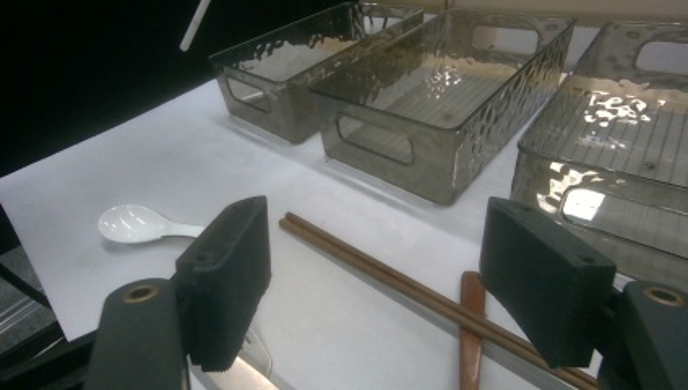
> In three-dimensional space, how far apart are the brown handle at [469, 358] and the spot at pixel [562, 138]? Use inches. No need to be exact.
~10 in
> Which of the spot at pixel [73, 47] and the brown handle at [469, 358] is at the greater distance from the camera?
The spot at pixel [73, 47], it's more distant.
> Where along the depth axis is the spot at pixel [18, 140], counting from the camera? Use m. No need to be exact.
About 0.55 m from the camera.
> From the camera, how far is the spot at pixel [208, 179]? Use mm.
Roughly 379 mm from the viewpoint.
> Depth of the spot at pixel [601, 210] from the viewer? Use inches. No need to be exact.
Depth: 11 in.
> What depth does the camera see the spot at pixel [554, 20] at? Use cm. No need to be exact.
39 cm or so.
